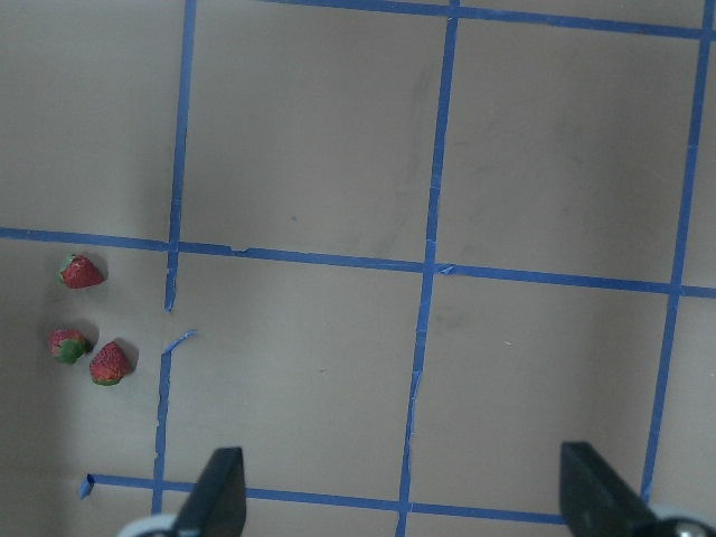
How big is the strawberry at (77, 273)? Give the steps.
Real size ~ 3.1 cm
Edge pixels: (64, 260), (90, 285)
Size in pixels = sqrt((90 - 64)**2 + (285 - 260)**2) = 36 px
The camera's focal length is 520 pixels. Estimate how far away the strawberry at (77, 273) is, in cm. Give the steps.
Depth = focal length * real size / size in pixels = 520 * 3.1 / 36 = 44.8 cm
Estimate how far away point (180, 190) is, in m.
0.489
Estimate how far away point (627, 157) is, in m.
0.484
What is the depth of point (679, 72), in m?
0.478
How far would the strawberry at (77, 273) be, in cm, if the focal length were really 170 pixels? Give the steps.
Depth = focal length * real size / size in pixels = 170 * 3.1 / 36 = 14.6 cm
